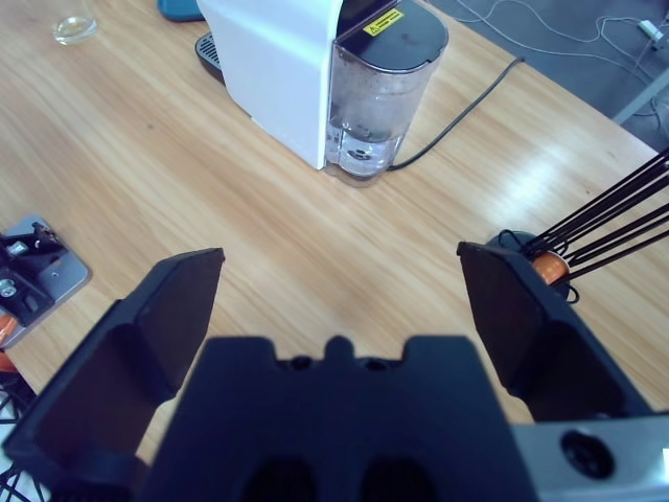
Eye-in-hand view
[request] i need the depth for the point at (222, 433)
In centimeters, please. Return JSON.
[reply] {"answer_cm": 4.4}
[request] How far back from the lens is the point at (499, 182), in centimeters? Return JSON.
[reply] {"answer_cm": 43.3}
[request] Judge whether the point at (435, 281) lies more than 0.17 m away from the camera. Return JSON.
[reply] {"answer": true}
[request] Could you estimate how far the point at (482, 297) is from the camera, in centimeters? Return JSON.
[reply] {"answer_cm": 10.2}
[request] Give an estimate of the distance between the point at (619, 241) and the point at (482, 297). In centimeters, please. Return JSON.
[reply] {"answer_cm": 28.2}
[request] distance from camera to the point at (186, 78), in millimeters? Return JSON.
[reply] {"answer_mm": 443}
